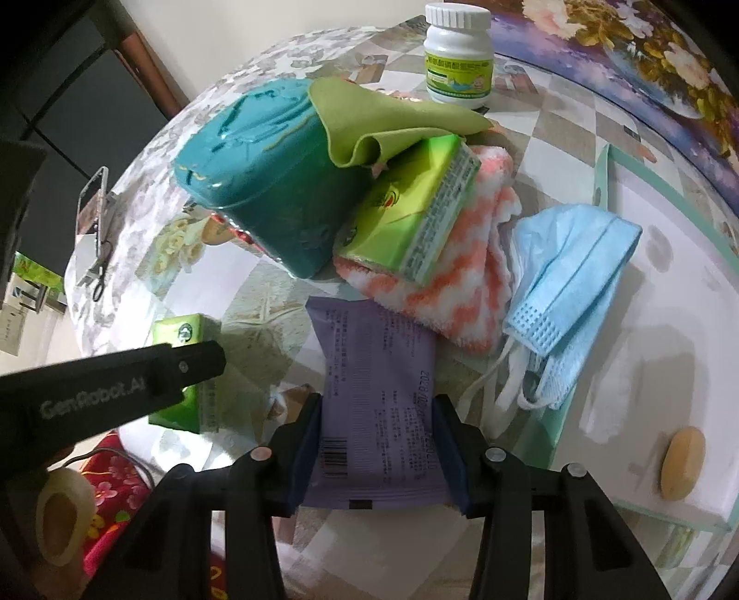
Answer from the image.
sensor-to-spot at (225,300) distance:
17 cm
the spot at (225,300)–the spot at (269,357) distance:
5 cm
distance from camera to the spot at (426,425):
11 cm
